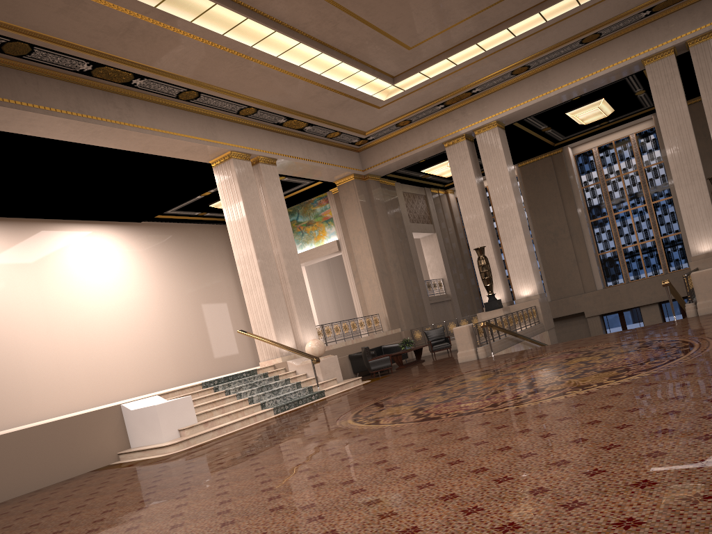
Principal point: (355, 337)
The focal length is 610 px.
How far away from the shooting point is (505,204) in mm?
18250

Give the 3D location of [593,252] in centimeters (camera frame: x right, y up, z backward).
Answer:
(911, 327, -2351)

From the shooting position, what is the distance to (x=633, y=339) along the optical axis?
10072 mm

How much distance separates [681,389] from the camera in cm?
531

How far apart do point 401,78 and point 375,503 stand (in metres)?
14.1

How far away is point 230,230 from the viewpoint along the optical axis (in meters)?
15.5

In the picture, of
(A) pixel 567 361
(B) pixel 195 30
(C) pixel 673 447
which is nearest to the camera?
(C) pixel 673 447

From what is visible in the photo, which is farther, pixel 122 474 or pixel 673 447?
pixel 122 474

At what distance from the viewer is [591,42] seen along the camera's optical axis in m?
16.2

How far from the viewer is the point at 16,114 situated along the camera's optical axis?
35.3 feet

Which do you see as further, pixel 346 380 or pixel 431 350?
pixel 431 350

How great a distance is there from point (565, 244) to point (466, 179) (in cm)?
715

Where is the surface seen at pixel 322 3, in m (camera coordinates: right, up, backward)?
(-0.63, 6.34, -11.65)

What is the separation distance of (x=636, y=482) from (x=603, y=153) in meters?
23.0

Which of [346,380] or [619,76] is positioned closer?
[346,380]

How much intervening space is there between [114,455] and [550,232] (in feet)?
62.3

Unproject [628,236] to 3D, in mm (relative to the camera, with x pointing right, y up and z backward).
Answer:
(10380, 3852, -23300)

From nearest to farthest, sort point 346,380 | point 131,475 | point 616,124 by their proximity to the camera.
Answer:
point 131,475
point 346,380
point 616,124

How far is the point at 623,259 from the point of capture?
77.0 ft

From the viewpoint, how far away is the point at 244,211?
15.2 meters

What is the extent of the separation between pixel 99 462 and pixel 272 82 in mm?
9167

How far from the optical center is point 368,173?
20419 mm

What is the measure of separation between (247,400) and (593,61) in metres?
12.8
